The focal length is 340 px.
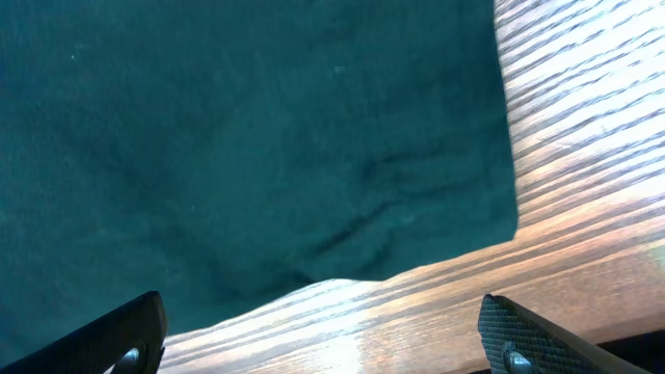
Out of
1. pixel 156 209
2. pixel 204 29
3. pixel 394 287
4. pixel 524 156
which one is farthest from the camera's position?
pixel 394 287

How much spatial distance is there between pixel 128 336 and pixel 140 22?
0.10m

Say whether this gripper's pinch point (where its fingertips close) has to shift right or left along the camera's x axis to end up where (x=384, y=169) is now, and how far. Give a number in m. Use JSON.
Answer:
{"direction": "right", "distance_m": 0.024}

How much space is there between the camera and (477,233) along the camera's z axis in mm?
164

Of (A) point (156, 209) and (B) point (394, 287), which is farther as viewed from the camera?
(B) point (394, 287)

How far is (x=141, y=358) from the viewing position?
0.271ft

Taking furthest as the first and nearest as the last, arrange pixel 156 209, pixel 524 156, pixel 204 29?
pixel 156 209, pixel 524 156, pixel 204 29

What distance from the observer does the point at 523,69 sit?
0.12 meters

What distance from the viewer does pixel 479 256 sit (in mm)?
173

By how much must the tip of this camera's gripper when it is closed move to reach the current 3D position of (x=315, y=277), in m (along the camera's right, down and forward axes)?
(-0.008, 0.016, 0.094)

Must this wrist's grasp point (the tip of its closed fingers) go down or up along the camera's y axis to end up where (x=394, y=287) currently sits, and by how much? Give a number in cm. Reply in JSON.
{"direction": "down", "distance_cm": 2.2}

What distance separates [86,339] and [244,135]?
92 millimetres

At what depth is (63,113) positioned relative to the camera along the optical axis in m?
0.14

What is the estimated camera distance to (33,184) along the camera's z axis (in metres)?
0.16

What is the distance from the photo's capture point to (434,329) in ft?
0.69

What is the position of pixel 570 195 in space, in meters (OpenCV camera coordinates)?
(0.108, 0.004, 0.149)

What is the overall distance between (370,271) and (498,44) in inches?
4.83

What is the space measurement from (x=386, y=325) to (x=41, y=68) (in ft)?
0.71

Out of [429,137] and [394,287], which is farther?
[394,287]

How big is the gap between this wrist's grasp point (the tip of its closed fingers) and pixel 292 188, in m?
0.07

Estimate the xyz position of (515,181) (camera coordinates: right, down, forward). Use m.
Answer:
(0.082, -0.002, 0.146)

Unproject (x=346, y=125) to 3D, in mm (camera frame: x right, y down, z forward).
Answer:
(7, -24, 135)

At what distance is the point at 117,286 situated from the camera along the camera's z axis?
20.3 centimetres

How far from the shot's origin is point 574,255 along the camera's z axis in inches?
6.66

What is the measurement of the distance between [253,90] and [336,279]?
0.368 ft

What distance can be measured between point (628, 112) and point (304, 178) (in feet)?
0.42

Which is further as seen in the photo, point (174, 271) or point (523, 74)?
point (174, 271)
